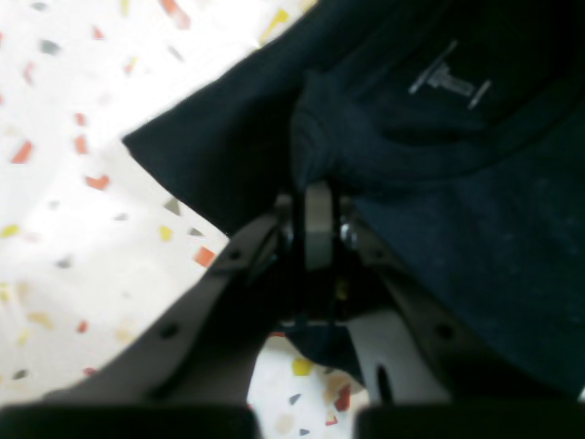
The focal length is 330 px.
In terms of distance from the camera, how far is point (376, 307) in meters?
0.08

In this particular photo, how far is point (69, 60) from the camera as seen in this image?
0.519ft

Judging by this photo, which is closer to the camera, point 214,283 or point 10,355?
point 214,283

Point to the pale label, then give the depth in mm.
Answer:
(450,78), 161 mm

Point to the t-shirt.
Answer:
(524,231)

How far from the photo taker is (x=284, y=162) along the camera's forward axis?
0.498 ft

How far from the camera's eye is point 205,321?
66 millimetres

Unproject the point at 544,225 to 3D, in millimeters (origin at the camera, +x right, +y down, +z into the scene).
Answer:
(136, 3, 170)

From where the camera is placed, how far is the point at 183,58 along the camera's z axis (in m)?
0.16

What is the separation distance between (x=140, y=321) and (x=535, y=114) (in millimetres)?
231

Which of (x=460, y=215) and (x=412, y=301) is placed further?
(x=460, y=215)

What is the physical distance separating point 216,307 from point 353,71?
5.03 inches

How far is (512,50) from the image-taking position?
162 millimetres

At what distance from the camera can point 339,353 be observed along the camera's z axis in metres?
0.17

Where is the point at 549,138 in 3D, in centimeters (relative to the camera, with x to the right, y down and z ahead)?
(13.6, -4.3, 16.7)

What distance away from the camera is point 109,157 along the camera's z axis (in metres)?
0.16

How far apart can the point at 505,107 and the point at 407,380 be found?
16.0 cm

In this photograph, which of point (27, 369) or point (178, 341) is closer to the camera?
point (178, 341)

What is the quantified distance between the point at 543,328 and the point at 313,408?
0.14 m
